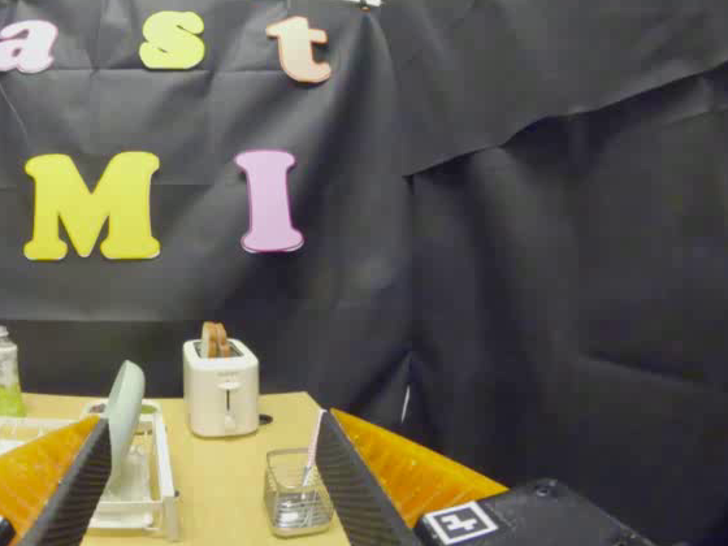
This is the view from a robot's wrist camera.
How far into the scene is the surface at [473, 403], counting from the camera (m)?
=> 0.912 m
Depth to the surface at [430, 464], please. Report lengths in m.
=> 0.113 m
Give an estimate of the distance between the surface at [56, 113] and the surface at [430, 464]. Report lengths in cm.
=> 117.7 cm
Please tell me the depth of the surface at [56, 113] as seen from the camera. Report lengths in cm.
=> 79.3 cm
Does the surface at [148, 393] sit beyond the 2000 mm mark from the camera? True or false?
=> false
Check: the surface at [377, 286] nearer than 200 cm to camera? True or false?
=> true
